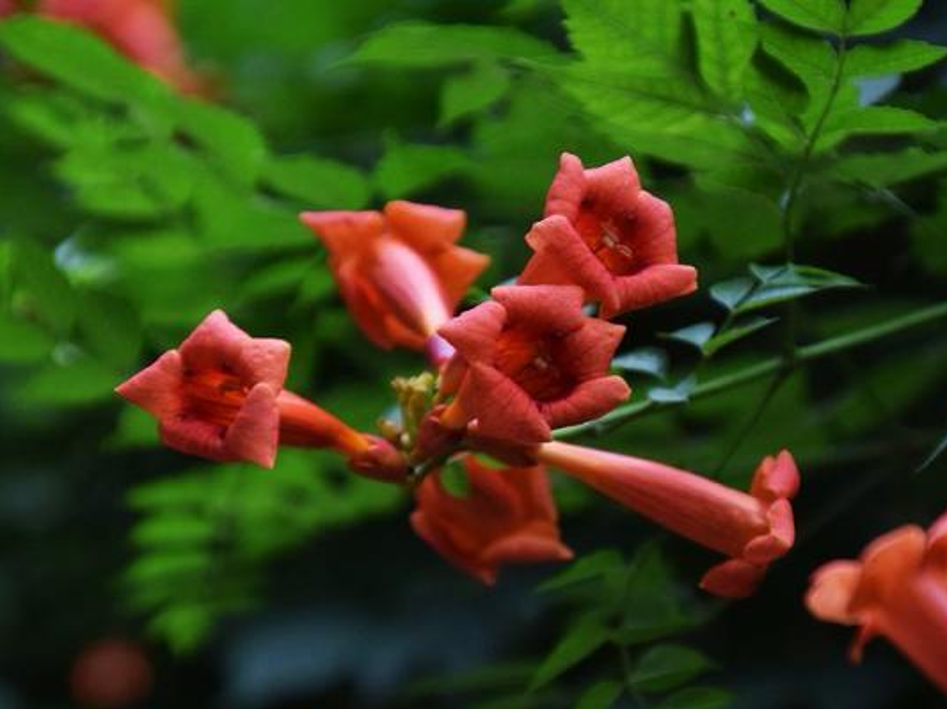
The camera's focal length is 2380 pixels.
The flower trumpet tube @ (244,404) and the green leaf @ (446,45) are 14.0 centimetres apart.
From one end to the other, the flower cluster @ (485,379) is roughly 17.1 centimetres.
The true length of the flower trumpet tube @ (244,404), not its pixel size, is 7.0 centimetres.
